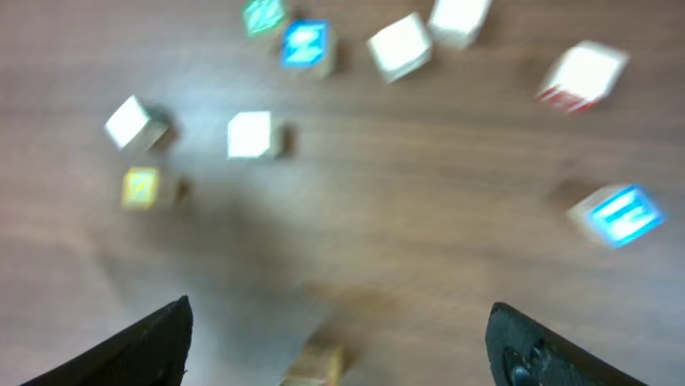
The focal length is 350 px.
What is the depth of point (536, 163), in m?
0.263
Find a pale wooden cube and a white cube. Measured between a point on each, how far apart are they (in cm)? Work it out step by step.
Pale wooden cube: pixel (136, 130), depth: about 30.2 cm
White cube: pixel (400, 46), depth: about 25.6 cm
Gap across the image: about 23.0 cm
Depth gap = 30.2 - 25.6 = 4.6 cm
Straight-line distance = sqrt(gap across the image^2 + depth gap^2) = sqrt(23.0^2 + 4.6^2) = 23.5 cm
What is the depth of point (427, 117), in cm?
28.0
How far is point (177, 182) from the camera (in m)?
0.327
